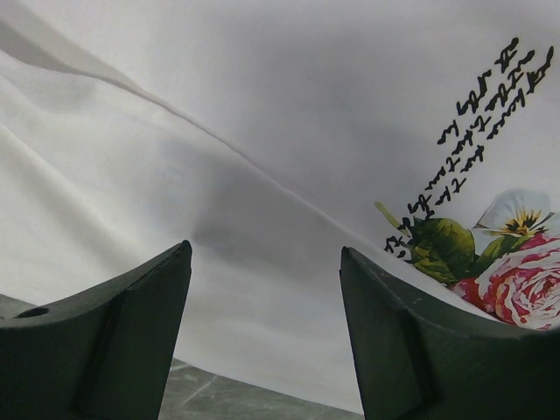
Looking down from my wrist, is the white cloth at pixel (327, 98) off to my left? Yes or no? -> No.
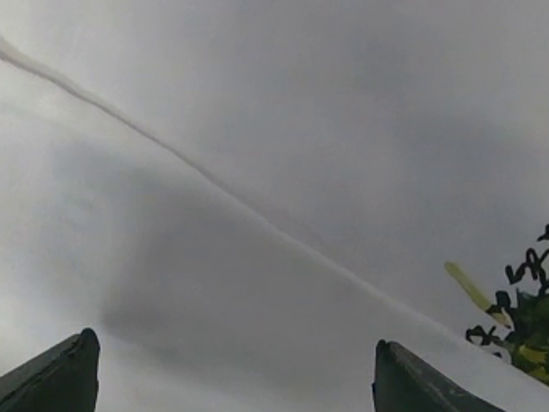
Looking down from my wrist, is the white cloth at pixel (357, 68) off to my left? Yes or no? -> No.
